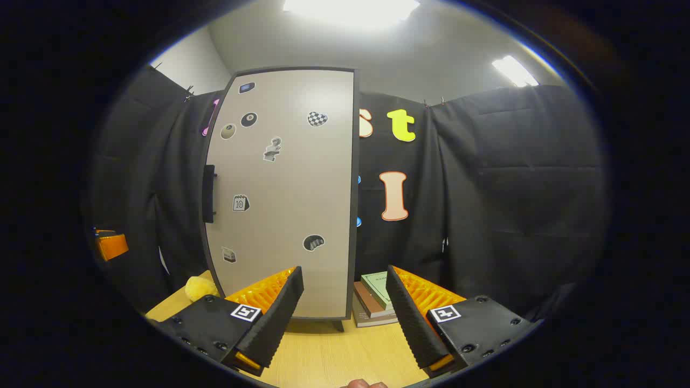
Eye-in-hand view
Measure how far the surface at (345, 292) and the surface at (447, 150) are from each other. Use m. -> 0.884 m
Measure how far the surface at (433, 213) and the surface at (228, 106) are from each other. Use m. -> 1.004 m
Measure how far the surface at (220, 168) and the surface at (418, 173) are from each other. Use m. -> 0.976 m
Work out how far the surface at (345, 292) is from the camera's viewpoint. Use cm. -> 38.8 cm
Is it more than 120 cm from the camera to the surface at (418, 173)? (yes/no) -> no
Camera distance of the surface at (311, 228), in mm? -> 364 mm
